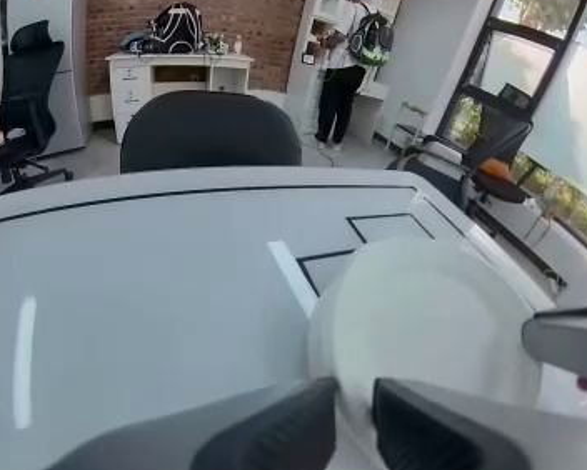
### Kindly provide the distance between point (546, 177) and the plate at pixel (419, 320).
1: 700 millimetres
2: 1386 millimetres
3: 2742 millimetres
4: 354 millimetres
3

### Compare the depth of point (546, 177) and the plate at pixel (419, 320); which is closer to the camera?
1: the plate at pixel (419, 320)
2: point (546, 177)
1

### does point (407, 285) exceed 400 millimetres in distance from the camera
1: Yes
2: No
2

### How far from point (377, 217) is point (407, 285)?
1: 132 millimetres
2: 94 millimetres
1

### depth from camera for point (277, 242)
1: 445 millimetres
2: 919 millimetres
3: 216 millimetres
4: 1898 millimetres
3

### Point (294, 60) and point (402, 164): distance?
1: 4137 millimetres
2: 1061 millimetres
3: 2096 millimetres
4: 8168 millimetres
3

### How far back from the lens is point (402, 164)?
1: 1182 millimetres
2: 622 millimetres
1

